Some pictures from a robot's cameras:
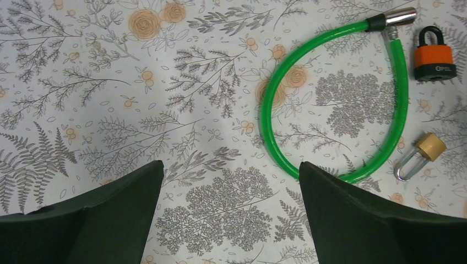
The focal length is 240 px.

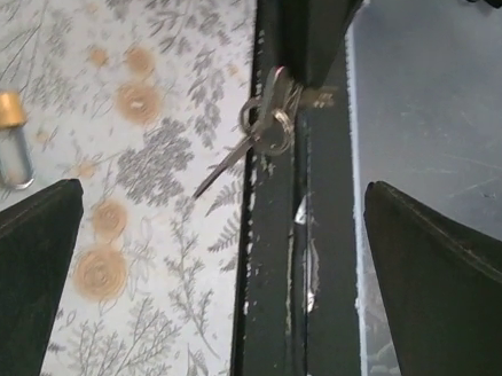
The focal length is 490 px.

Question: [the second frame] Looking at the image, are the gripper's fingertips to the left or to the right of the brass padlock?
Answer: Right.

